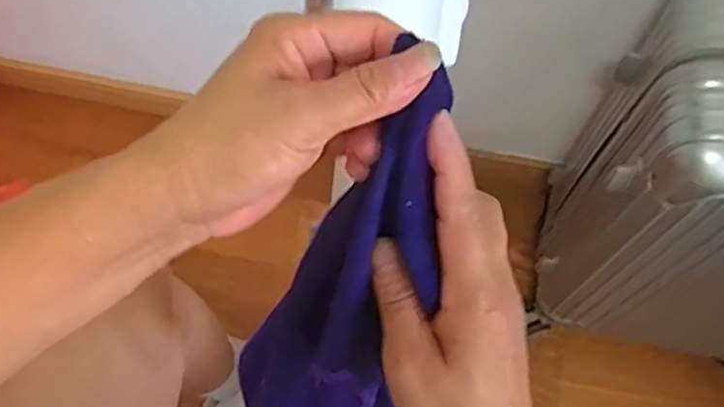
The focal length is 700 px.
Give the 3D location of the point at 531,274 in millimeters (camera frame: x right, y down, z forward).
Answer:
(267, 112, 1101)

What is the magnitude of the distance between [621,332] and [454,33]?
2.090 ft

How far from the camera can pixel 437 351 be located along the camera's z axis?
11.40 inches

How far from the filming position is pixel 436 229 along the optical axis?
28.9cm

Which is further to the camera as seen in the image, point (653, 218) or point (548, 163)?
point (548, 163)

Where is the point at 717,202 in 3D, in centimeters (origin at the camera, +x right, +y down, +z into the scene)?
(30.7, -0.1, 61.0)

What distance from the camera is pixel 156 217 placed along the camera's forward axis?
274mm

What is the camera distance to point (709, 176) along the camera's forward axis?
60.0 centimetres

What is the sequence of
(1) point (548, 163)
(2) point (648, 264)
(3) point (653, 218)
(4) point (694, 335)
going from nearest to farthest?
(3) point (653, 218)
(2) point (648, 264)
(4) point (694, 335)
(1) point (548, 163)

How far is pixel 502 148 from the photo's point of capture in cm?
104.4

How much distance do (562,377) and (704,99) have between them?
1.885 ft

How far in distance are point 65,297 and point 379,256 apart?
13.2 cm

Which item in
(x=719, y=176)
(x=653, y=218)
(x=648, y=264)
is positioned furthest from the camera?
(x=648, y=264)

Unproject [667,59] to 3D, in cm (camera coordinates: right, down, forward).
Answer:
(28.1, -13.2, 65.3)

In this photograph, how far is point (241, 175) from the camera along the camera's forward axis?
26.1 centimetres

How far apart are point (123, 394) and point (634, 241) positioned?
513mm

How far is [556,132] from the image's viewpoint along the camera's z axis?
1.01 m

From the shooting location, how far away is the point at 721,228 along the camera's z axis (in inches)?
25.56

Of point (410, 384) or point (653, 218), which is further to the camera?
point (653, 218)

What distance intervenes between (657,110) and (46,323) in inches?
21.87

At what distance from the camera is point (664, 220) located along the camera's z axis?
2.163 ft

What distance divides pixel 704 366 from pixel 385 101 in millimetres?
946
